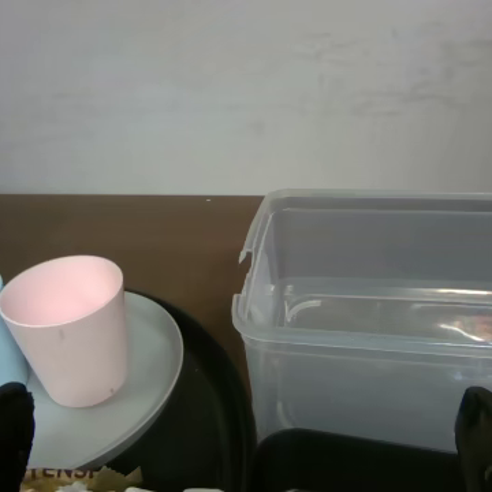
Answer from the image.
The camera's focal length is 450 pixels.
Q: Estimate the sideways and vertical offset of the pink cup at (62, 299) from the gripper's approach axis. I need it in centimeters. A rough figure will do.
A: Left by 12 centimeters, down by 8 centimeters.
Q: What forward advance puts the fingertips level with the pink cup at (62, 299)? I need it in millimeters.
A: 172 millimeters.
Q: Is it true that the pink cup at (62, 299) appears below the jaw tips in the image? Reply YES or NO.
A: NO.
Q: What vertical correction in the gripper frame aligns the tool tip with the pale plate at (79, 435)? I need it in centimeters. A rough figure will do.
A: Down by 16 centimeters.
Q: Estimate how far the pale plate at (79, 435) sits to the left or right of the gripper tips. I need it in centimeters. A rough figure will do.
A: Left by 11 centimeters.
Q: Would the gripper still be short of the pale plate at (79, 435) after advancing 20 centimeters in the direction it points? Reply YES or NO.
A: NO.
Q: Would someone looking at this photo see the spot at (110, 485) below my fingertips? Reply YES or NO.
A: YES.
